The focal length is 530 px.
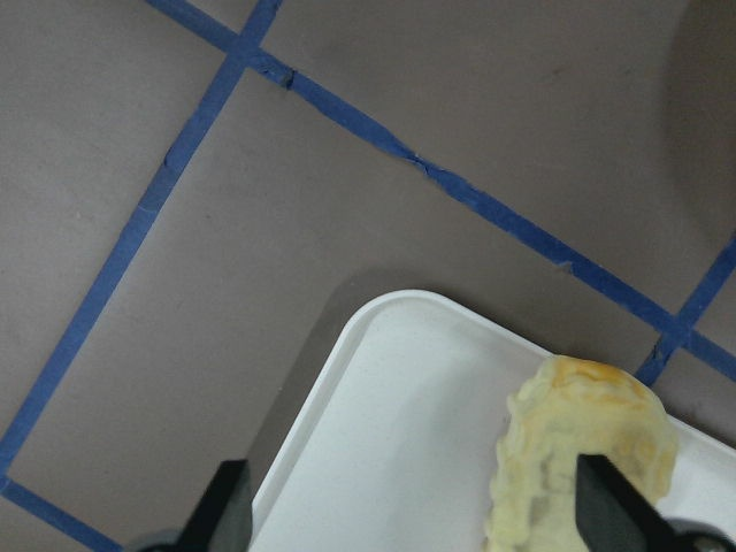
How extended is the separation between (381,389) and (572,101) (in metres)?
0.156

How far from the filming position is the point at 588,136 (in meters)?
0.240

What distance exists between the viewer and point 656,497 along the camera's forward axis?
0.207 metres

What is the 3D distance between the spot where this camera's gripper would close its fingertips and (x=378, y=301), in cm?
8.8

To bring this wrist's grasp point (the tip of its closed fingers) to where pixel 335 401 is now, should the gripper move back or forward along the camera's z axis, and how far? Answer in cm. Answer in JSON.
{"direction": "forward", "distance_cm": 9.1}

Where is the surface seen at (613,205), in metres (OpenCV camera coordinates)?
(0.110, -0.032, 0.243)

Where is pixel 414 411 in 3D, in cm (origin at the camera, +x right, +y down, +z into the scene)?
(2.1, 6.3, 25.1)

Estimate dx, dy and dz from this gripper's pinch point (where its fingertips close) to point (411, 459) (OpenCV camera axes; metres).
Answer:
(0.007, 0.029, 0.093)

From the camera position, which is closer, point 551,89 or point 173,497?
point 551,89

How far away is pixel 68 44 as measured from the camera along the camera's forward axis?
0.237 metres

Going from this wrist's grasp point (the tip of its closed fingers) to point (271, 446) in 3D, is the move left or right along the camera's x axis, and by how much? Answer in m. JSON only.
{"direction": "left", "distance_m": 0.059}

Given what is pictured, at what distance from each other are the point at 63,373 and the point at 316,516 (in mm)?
138

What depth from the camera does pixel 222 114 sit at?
0.240 metres

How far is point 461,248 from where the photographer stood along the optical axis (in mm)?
245

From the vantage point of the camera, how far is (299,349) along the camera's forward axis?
251mm

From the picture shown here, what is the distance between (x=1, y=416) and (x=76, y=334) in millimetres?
56

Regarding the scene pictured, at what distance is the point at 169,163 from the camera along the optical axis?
9.54 inches

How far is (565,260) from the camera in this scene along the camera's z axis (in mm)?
245

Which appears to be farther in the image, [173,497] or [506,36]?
[173,497]

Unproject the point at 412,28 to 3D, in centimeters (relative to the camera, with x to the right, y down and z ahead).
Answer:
(1.8, -10.9, 23.5)

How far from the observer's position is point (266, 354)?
0.824 ft

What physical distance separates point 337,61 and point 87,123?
0.116 metres

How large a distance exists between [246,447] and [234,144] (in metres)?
0.142

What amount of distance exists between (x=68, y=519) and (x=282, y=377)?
128mm

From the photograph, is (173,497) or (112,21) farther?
(173,497)
